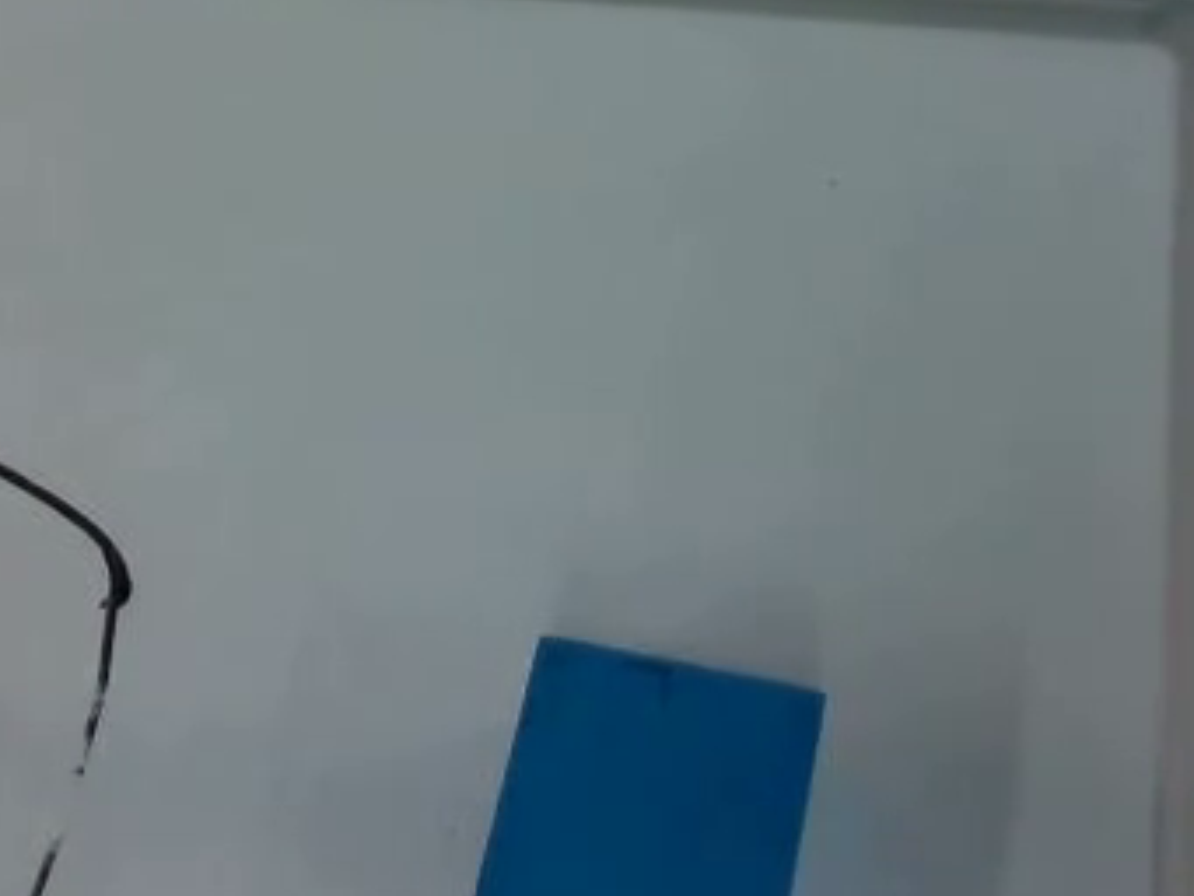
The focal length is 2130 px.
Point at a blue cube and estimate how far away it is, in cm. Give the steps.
Location: (646, 831)
Endpoints: (501, 796), (792, 861)
Size in the image = √((792 - 501)² + (861 - 796)²) = 298 px
Real size ≈ 4.7 cm
Distance = focal length · real size / size in the image = 2130 · 4.7 / 298 = 33.6 cm
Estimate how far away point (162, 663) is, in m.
0.416
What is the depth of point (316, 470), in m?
0.431
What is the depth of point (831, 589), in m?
0.411
